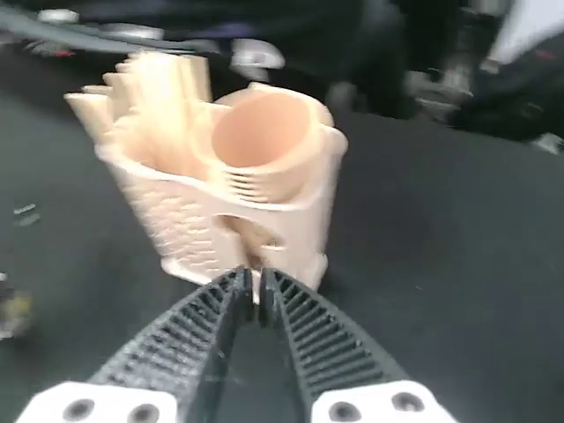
Input: please estimate depth for the surface at (31, 287)
Output: 14.8 inches.
Input: How far into the scene is the surface at (423, 128), counting from the camera?
Output: 17.2 inches.
Input: Give me the depth of the surface at (490, 307).
Output: 12.9 inches.
Input: Given the surface at (143, 406) and the surface at (86, 176), return the one farther from the camera.
Output: The surface at (86, 176).
Input: is the surface at (268, 405) nearer to camera compared to the surface at (106, 60)
Output: Yes.
Input: What's the as-the-crow-flies distance from the surface at (106, 60) to the surface at (31, 287)?
Output: 13.0 inches.
